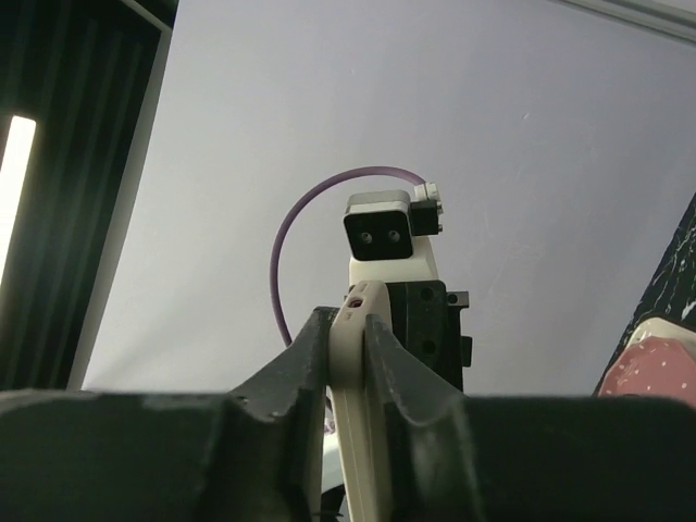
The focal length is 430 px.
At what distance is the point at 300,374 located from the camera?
3.53 inches

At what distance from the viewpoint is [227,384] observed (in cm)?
87.5

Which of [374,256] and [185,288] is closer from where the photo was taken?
[374,256]

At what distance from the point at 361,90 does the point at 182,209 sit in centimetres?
41.2

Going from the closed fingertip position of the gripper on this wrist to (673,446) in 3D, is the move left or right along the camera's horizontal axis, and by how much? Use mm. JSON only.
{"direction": "right", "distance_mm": 26}

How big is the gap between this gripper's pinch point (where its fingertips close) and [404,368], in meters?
0.06

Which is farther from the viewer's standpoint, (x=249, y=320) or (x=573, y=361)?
(x=249, y=320)

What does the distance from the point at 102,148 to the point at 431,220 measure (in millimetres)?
2476

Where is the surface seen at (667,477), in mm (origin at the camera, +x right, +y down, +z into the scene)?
(23, 15, 31)

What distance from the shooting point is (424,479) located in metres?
0.05

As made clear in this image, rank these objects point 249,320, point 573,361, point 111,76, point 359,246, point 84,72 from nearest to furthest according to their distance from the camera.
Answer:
1. point 359,246
2. point 573,361
3. point 249,320
4. point 84,72
5. point 111,76

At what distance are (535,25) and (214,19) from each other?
55.9cm

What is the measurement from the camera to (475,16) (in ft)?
2.29

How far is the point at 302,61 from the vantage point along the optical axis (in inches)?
29.70

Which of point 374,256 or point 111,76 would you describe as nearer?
point 374,256

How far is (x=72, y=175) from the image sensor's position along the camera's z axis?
2166 millimetres

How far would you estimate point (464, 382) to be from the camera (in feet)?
2.61

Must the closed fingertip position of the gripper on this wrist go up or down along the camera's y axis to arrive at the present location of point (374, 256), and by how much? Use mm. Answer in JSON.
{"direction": "up", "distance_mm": 26}

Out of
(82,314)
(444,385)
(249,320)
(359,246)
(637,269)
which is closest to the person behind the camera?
(444,385)

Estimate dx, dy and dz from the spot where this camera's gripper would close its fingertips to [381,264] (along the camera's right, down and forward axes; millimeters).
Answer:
(21, -20, 130)

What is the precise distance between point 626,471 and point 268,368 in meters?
0.07

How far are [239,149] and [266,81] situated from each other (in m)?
0.13

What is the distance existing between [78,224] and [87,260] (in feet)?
0.65

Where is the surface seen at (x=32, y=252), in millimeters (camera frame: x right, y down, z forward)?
(-1601, -64, 2105)

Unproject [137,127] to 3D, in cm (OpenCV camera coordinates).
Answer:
(-119.0, -76.3, 234.0)

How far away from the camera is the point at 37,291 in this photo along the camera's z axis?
2.20 metres

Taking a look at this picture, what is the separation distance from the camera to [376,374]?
3.59 inches
